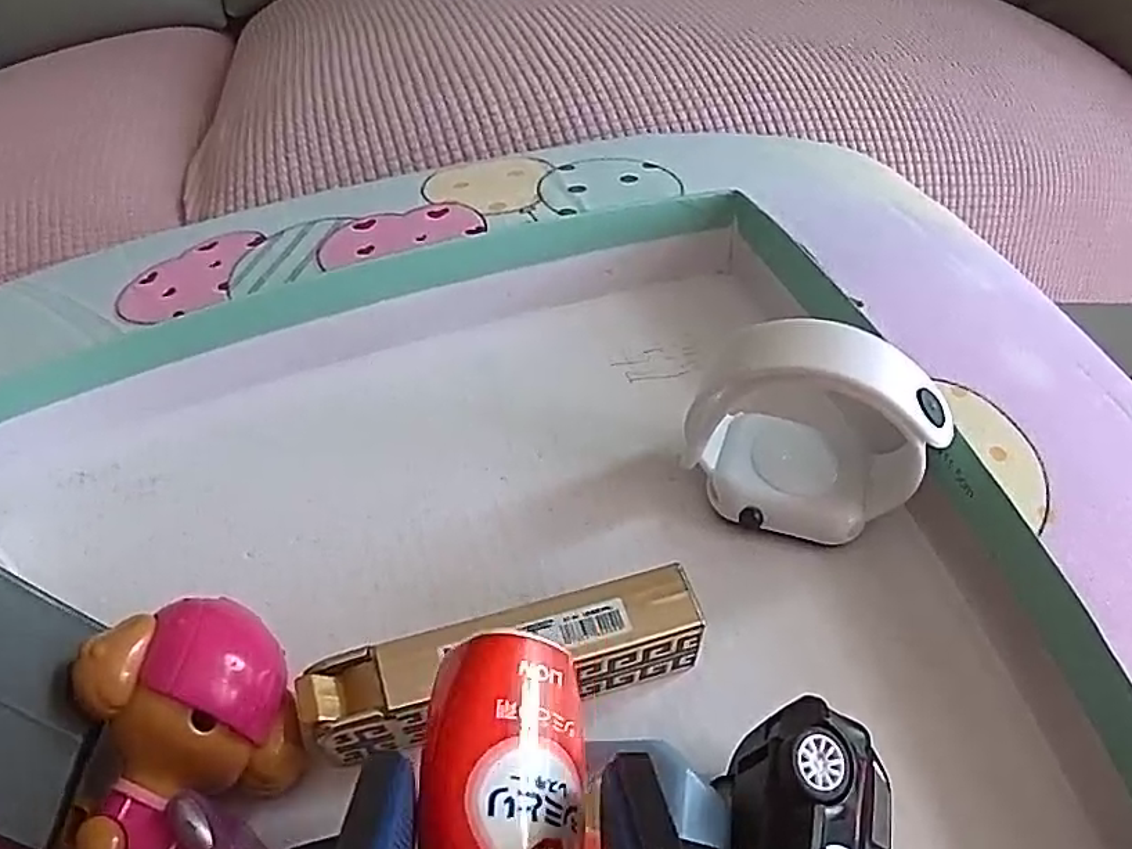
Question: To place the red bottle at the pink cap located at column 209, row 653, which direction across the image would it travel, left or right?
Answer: Left.

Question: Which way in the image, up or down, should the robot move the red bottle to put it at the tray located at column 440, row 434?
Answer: Up.

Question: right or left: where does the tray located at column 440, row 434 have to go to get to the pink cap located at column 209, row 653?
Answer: Left.

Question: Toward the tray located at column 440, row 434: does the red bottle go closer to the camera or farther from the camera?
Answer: Farther.

